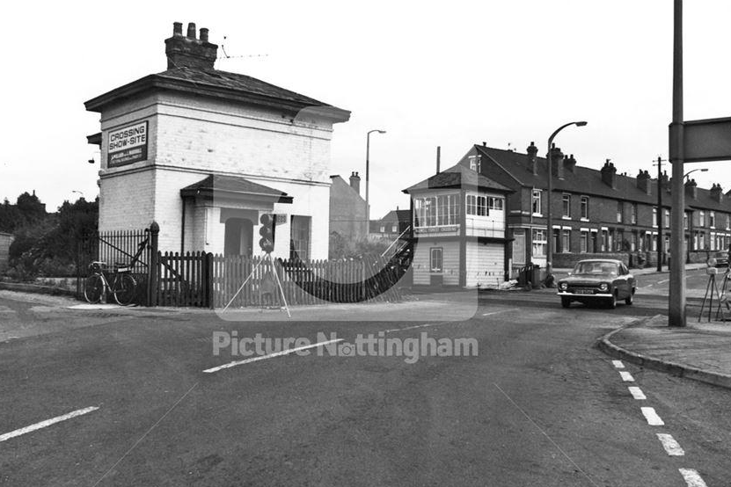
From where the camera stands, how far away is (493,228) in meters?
45.5

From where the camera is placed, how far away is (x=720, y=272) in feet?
181

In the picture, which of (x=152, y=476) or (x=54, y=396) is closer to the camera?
(x=152, y=476)

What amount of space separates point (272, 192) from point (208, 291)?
5.04 metres

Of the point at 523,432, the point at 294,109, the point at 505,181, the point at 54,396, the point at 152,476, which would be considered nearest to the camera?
the point at 152,476

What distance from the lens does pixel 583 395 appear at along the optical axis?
734cm

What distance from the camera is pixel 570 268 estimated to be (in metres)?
52.6

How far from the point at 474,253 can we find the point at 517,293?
1202 cm

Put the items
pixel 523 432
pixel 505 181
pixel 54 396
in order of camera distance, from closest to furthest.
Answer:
pixel 523 432, pixel 54 396, pixel 505 181

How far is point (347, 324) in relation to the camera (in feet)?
45.8

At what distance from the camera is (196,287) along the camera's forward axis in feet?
56.3

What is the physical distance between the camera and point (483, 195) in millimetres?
45308

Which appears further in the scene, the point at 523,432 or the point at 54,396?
the point at 54,396

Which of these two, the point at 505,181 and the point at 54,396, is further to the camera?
the point at 505,181

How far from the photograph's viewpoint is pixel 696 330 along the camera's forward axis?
13185 millimetres

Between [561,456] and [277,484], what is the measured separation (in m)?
2.24

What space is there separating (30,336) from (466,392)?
8096 mm

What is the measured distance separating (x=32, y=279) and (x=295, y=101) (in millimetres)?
12103

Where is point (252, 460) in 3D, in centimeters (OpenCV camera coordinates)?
(-84, 160, 465)

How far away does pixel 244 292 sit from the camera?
1777cm

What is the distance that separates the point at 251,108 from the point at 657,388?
17.1 metres

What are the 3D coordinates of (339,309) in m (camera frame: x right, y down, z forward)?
(-0.76, 1.90, 18.06)

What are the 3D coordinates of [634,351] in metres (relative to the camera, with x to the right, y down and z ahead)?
(4.38, 1.75, 10.44)
